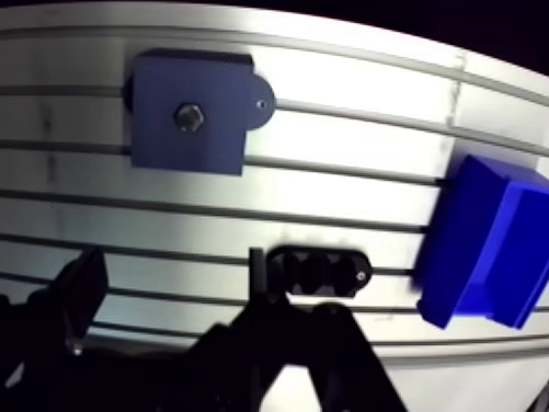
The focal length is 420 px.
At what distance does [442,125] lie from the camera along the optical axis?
1.148ft

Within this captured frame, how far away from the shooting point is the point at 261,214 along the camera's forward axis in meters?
0.375

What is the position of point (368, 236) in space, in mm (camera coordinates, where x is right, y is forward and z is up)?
(88, 387, -28)

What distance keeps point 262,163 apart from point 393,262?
0.165m

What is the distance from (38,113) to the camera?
1.021 feet

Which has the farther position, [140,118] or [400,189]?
[400,189]

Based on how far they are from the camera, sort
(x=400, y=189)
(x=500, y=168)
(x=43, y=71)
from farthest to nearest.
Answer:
(x=400, y=189)
(x=500, y=168)
(x=43, y=71)

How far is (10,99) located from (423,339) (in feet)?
1.635

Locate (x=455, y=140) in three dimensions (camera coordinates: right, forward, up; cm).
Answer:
(16.3, 35.0, 5.9)

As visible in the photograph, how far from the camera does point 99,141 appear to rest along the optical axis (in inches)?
12.92

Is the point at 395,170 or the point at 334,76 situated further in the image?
the point at 395,170

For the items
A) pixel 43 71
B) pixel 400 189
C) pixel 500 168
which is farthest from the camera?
pixel 400 189

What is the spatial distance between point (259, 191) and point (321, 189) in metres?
0.054

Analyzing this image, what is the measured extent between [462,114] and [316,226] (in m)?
0.168

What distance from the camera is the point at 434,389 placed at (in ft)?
1.589

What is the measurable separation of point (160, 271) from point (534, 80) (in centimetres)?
40.1

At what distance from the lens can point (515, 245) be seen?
0.384m

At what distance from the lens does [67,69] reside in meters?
0.298

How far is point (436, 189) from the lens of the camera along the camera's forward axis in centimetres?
37.0

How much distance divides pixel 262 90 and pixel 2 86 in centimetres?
22.7

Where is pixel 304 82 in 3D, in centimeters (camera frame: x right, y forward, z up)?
(2.4, 32.0, 9.7)

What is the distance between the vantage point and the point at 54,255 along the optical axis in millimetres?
373

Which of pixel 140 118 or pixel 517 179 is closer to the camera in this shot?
pixel 140 118
